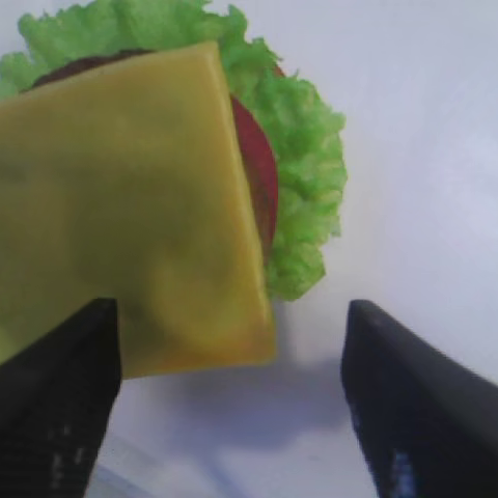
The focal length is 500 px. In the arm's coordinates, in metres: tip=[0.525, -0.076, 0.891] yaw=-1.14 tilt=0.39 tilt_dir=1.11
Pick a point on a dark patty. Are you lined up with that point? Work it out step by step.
Dark patty: pixel (86, 64)
Spot straight below the gripper: (238, 329)
Error right in the image ≈ -0.044 m
Error up in the image ≈ 0.069 m
Image right, in the arm's axes = (cos(yaw), sin(yaw)) = (cos(-1.14), sin(-1.14)) = (0.418, -0.909)
Image up, in the arm's axes = (-sin(yaw), cos(yaw)) = (0.909, 0.418)
Move = error right * image right + error up * image up = -0.044 * (0.418, -0.909) + 0.069 * (0.909, 0.418) = (0.044, 0.069) m
Goal = tip + move = (0.525, -0.076) + (0.044, 0.069) = (0.569, -0.007) m
Length of the move = sqrt(0.044^2 + 0.069^2) = 0.082 m
Lined up (within 0.02 m)? 0.082 >= 0.02, so no
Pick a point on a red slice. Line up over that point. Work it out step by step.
Red slice: pixel (260, 176)
Spot straight below the gripper: (238, 329)
Error right in the image ≈ 0.003 m
Error up in the image ≈ 0.039 m
Image right, in the arm's axes = (cos(yaw), sin(yaw)) = (cos(-1.14), sin(-1.14)) = (0.418, -0.909)
Image up, in the arm's axes = (-sin(yaw), cos(yaw)) = (0.909, 0.418)
Move = error right * image right + error up * image up = 0.003 * (0.418, -0.909) + 0.039 * (0.909, 0.418) = (0.037, 0.014) m
Goal = tip + move = (0.525, -0.076) + (0.037, 0.014) = (0.562, -0.062) m
Length of the move = sqrt(0.037^2 + 0.014^2) = 0.040 m
Already lined up (within 0.02 m)? 0.040 >= 0.02, so no
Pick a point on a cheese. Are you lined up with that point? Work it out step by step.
Cheese: pixel (97, 208)
Spot straight below the gripper: (238, 329)
Error right in the image ≈ -0.040 m
Error up in the image ≈ 0.030 m
Image right, in the arm's axes = (cos(yaw), sin(yaw)) = (cos(-1.14), sin(-1.14)) = (0.418, -0.909)
Image up, in the arm's axes = (-sin(yaw), cos(yaw)) = (0.909, 0.418)
Move = error right * image right + error up * image up = -0.040 * (0.418, -0.909) + 0.030 * (0.909, 0.418) = (0.011, 0.049) m
Goal = tip + move = (0.525, -0.076) + (0.011, 0.049) = (0.536, -0.027) m
Length of the move = sqrt(0.011^2 + 0.049^2) = 0.050 m
Lined up (within 0.02 m)? 0.050 >= 0.02, so no
